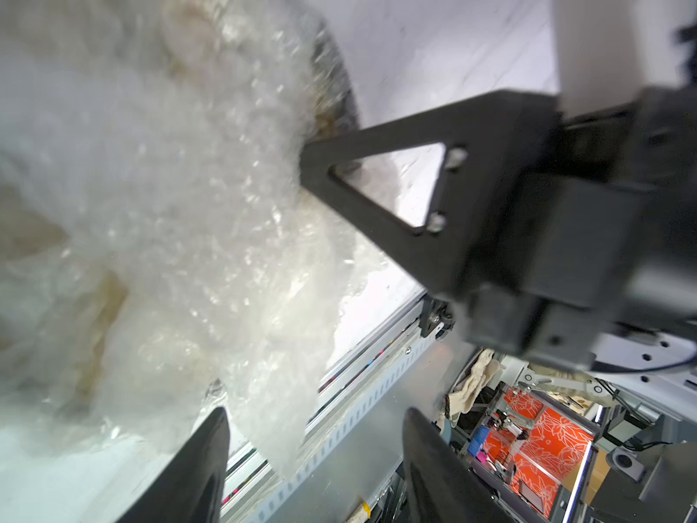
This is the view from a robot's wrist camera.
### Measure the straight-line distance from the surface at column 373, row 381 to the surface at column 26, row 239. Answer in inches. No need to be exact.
12 in

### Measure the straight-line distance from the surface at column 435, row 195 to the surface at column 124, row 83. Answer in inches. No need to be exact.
4 in

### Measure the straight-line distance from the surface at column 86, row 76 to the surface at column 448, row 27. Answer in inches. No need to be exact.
7 in

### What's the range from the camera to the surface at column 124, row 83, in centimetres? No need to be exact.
7 cm

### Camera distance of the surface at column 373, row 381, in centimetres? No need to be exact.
31 cm

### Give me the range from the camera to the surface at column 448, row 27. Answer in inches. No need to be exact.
7 in

